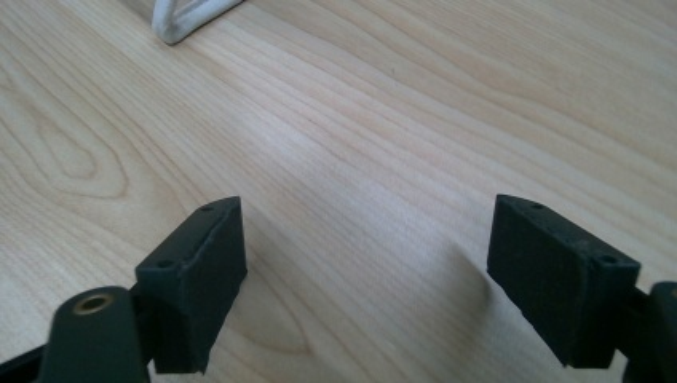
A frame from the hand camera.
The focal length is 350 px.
I'm trying to tell which is farther from the camera, pixel (599, 254) or pixel (318, 18).
pixel (318, 18)
hey which is further back, pixel (200, 74) or pixel (155, 241)
pixel (200, 74)
What's the distance to pixel (481, 238) from the camera position? Measure in m.
0.114
What distance is pixel (285, 224) from the camera at? Measure in m.
0.112
Give me the range from the camera to pixel (299, 153). Measure in m.
0.124
Distance from pixel (599, 254) to pixel (299, 153)? Measure in m.
0.090
